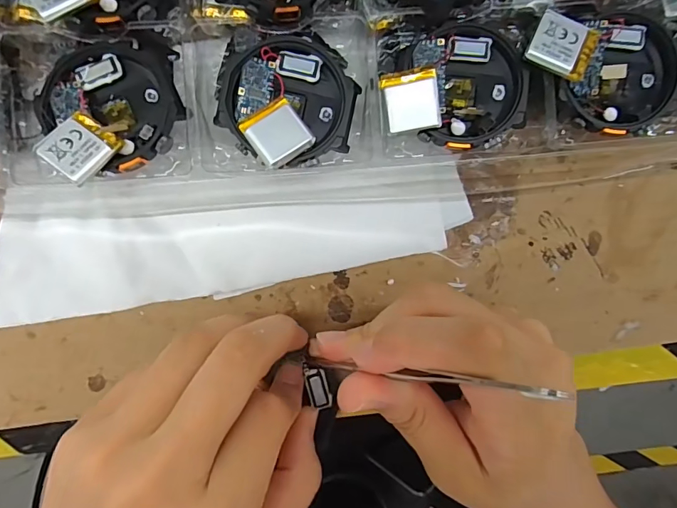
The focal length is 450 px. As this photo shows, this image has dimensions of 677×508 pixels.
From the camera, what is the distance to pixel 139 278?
0.653 ft

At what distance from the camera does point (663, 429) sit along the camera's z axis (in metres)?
1.031

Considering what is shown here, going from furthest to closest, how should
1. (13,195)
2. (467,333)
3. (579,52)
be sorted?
(13,195) > (579,52) > (467,333)

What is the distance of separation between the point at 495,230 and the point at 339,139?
90mm

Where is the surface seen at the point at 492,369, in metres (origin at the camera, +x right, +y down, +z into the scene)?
(0.041, 0.031, 0.120)

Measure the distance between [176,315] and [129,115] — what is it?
89mm

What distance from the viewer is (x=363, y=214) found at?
206 mm

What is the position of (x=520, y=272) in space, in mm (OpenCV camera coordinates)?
(86, 9, 212)

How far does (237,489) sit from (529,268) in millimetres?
157

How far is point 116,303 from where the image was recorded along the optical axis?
7.86 inches

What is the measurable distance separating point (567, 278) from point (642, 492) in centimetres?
112.6

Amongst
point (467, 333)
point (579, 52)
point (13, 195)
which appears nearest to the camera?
point (467, 333)

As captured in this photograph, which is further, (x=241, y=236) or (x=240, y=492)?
(x=241, y=236)

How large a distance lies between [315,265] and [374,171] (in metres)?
0.051

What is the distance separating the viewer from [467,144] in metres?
0.176

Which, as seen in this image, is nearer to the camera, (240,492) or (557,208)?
(240,492)

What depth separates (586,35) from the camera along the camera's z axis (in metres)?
0.167

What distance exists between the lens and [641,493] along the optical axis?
3.364 ft

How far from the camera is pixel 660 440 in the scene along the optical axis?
1.030m

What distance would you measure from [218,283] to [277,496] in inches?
3.53

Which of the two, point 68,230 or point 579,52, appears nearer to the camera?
point 579,52

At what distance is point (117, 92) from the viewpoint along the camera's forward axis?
17.8 centimetres

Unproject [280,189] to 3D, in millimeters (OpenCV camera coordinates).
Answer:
(-26, -29, 203)
